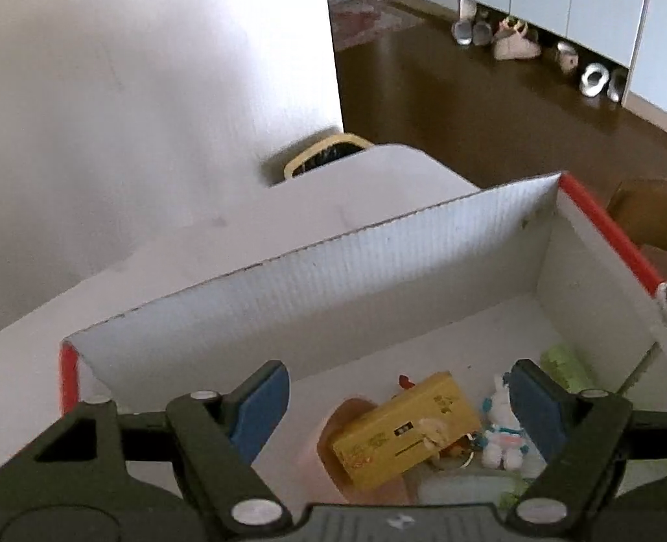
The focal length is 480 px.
The white table at x=17, y=340 lies at roughly 35.3 centimetres from the camera.
From the lens, the open cardboard box at x=339, y=268 is about 23.7 centimetres away.
Measured in 3D, the distance from the open cardboard box at x=339, y=268 to pixel x=278, y=177 is 107.0 centimetres.
